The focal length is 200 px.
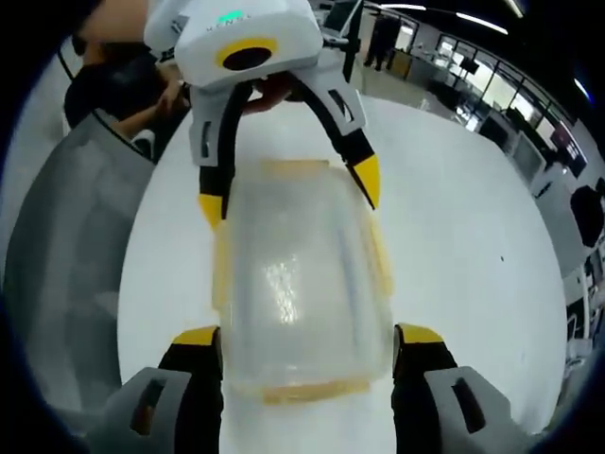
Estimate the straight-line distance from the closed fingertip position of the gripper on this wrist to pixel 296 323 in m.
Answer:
0.025

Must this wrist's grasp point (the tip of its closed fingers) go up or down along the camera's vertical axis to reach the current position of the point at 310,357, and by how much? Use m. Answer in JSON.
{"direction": "down", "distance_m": 0.036}

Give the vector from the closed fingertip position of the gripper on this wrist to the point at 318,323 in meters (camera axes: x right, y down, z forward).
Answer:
(-0.002, 0.012, 0.011)

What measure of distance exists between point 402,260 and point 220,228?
0.648ft

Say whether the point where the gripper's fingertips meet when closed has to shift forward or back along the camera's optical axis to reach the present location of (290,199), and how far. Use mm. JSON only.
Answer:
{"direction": "forward", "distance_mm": 64}

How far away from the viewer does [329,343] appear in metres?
0.131

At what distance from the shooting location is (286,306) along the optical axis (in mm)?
145

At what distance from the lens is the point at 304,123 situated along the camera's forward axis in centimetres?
33.2

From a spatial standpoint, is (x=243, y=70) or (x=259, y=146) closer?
(x=243, y=70)

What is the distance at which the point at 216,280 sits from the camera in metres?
0.179

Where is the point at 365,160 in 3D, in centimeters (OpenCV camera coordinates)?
(4.3, -5.2, 13.4)

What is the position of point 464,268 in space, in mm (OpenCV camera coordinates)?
(226, 51, 216)

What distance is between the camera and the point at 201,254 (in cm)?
19.5

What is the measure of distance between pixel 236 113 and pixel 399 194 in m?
0.237

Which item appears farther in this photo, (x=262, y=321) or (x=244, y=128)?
(x=244, y=128)

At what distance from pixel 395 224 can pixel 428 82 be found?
16.104 ft

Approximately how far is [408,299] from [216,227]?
0.209 m

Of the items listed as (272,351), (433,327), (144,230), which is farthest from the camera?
(144,230)

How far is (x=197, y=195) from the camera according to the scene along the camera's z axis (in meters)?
0.233

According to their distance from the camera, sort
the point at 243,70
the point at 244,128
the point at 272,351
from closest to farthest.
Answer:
the point at 243,70, the point at 272,351, the point at 244,128

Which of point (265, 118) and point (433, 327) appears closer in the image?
point (433, 327)

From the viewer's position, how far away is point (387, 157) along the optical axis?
30.6cm

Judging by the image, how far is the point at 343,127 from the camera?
119 millimetres

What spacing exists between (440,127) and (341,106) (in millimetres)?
555

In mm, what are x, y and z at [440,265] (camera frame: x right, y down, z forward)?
(173, 42, 215)

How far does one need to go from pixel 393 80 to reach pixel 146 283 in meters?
4.691

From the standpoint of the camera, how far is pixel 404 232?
0.234 m
